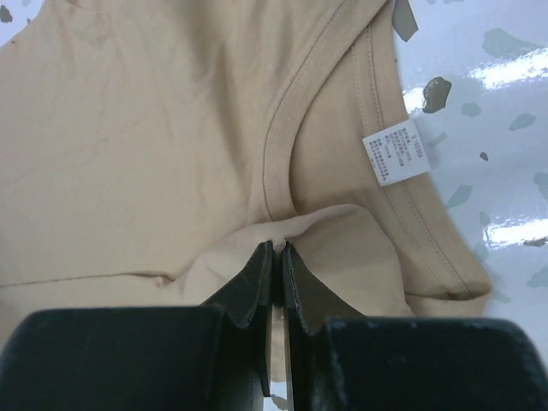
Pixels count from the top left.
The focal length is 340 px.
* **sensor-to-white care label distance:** 7.7 in
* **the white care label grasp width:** 1.2 in
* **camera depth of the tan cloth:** 10.4 in
